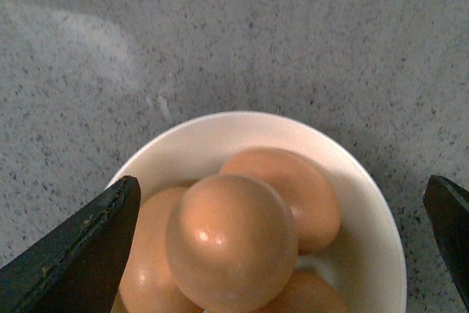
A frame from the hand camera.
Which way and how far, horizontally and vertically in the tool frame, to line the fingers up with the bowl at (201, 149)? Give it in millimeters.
29 millimeters left, then 26 millimeters down
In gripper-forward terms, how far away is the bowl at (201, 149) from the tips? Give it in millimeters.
approx. 52 millimeters
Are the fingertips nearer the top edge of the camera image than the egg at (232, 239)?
yes
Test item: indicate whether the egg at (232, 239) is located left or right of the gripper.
left
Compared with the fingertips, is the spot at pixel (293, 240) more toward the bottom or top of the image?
bottom
